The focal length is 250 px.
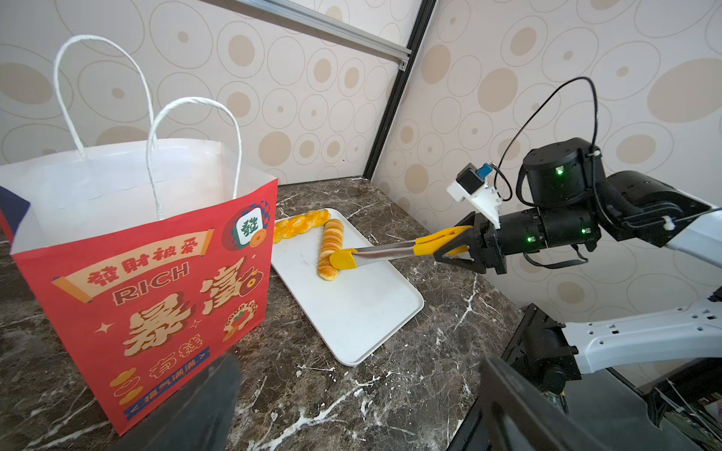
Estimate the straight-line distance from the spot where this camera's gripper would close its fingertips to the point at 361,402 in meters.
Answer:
0.38

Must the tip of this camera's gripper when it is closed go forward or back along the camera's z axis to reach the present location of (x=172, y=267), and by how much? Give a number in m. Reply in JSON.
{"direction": "forward", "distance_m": 0.137}

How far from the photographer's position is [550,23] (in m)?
0.60

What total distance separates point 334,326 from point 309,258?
16.9 centimetres

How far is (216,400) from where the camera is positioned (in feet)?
0.27

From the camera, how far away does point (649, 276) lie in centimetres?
56.8

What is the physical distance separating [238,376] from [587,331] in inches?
22.18

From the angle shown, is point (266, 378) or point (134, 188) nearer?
point (134, 188)

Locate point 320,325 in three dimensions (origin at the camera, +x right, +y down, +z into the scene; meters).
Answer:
(-0.072, 0.179, 0.479)

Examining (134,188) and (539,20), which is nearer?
(134,188)

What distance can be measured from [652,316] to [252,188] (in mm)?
636

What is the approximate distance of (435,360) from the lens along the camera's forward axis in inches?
19.83

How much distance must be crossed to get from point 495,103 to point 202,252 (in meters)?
0.80

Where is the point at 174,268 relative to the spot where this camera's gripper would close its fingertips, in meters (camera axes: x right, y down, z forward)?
(-0.171, -0.013, 0.140)

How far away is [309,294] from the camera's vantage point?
0.52 meters

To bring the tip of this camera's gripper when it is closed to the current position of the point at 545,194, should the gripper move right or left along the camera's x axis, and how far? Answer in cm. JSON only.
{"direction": "right", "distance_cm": 23.2}

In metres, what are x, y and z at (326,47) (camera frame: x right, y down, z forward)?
(-0.084, -0.446, 0.678)

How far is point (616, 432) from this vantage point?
50.6cm

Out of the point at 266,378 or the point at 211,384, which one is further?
the point at 266,378

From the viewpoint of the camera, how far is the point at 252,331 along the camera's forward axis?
432mm

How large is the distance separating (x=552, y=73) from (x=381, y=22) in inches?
18.56

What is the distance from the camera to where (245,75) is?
1.957ft

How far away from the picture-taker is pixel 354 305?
536 mm

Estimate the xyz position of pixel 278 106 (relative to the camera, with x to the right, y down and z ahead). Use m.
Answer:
(-0.218, -0.304, 0.691)

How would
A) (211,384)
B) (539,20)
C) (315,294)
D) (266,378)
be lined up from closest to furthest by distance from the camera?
(211,384) → (266,378) → (315,294) → (539,20)

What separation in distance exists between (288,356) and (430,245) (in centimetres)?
29.6

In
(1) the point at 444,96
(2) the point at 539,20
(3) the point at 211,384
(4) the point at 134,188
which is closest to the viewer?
(3) the point at 211,384
